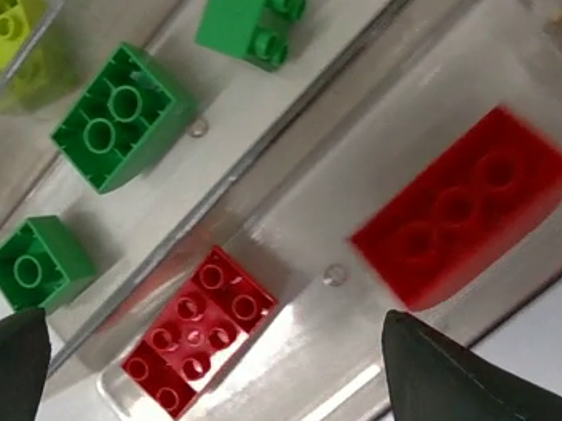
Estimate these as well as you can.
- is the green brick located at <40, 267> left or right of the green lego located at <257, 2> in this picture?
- Left.
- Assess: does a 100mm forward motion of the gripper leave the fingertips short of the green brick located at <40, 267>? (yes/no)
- No.
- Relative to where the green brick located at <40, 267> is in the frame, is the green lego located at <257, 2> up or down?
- Up.
